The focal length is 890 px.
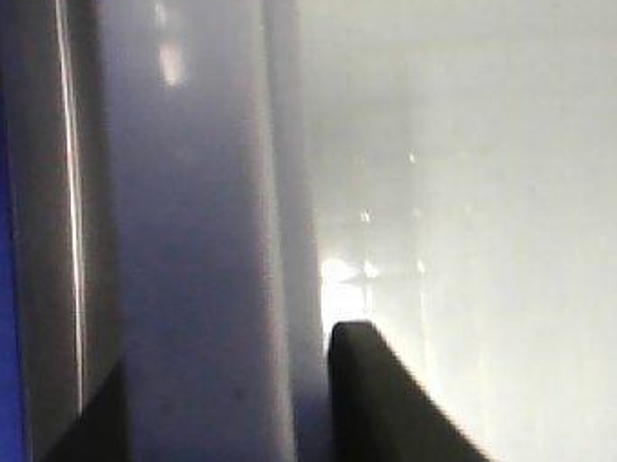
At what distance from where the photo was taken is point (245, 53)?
0.256ft

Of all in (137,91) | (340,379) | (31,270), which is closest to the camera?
(137,91)

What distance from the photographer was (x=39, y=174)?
10.29 inches

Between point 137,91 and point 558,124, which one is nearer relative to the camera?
point 137,91

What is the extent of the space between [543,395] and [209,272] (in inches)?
9.76

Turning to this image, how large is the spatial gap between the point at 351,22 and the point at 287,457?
0.232 meters

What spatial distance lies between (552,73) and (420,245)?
7.4cm

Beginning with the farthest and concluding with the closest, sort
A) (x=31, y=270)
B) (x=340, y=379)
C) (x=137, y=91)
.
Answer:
(x=31, y=270) > (x=340, y=379) > (x=137, y=91)

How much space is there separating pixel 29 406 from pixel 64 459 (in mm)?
175

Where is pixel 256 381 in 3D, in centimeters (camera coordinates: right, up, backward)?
(-0.5, -1.4, -8.3)

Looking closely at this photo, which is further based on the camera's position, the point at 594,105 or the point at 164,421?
the point at 594,105

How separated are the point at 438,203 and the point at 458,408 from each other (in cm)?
6.8

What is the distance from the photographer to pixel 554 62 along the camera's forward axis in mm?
305

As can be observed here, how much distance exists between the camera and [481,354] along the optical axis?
12.05 inches

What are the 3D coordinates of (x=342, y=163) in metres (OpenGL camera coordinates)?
(0.011, 0.023, -0.301)

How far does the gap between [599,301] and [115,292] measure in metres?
0.162

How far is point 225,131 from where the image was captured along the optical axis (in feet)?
0.258

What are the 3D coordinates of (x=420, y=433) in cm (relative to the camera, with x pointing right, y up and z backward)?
(1.1, -2.0, -9.2)

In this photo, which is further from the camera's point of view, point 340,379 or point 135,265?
point 340,379

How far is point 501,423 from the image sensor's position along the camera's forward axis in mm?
306

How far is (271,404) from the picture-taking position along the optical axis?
84 mm

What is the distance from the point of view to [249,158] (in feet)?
0.260

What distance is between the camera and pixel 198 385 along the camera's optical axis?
0.083 metres
